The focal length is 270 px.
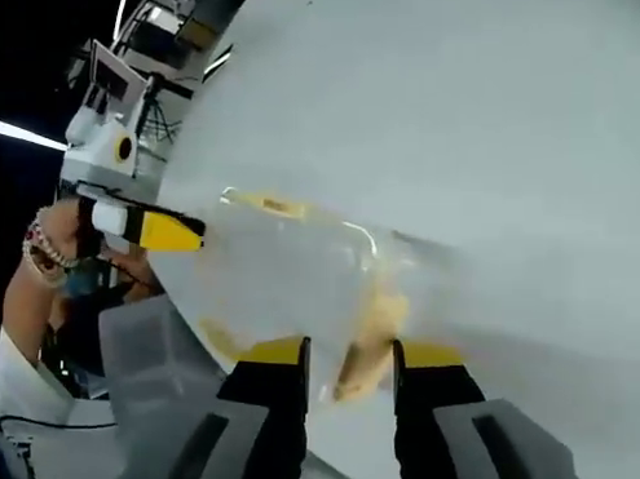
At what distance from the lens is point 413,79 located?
19.5 centimetres

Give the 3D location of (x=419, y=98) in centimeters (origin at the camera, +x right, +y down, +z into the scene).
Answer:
(7.9, -11.3, 18.9)

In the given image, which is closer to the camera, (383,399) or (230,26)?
(383,399)

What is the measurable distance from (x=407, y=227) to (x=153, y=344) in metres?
0.46

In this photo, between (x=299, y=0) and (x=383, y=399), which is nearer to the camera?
(x=383, y=399)

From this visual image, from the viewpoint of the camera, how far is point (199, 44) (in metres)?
3.53

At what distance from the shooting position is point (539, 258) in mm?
121

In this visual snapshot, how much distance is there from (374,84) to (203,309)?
1.220ft

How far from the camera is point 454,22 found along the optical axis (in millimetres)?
169

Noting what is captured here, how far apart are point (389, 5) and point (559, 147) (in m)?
0.25

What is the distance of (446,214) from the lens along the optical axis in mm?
166

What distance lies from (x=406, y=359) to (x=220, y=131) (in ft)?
1.55

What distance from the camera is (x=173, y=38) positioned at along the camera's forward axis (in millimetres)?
3296

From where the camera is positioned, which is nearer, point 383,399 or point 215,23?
point 383,399

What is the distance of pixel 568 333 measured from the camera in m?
0.10

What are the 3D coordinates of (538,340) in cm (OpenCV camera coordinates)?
(12.5, 6.3, 11.4)

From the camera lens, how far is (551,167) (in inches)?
4.69

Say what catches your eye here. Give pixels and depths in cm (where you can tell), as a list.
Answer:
- yellow latch (363, 338)
- beaded bracelet (42, 248)
- table (543, 98): 12.0 cm
- container (298, 266)
